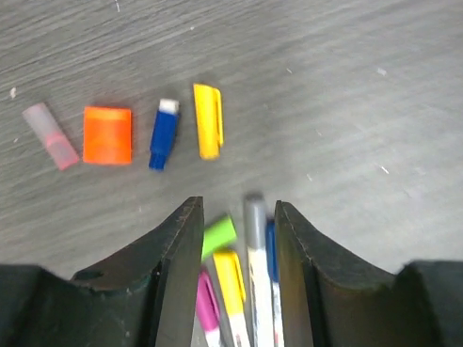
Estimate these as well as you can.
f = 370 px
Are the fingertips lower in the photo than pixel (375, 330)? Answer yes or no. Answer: No.
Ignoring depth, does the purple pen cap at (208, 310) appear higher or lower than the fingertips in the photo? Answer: The purple pen cap at (208, 310) is lower in the photo.
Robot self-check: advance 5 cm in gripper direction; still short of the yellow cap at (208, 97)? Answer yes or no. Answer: yes
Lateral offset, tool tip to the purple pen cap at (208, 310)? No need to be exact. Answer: Around 2 cm left.
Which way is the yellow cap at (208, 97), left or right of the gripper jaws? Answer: The answer is left.
